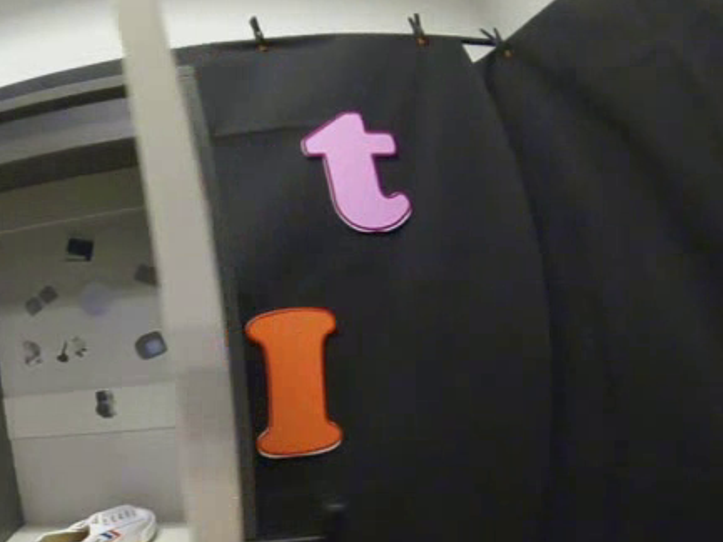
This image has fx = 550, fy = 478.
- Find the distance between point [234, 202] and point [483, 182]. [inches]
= 17.8
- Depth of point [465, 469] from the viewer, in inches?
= 34.9
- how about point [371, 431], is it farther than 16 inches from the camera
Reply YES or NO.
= YES
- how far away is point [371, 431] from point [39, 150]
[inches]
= 26.5
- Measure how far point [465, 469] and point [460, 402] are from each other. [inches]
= 5.1
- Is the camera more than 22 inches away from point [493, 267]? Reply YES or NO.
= YES
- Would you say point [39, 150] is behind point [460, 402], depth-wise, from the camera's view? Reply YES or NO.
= NO
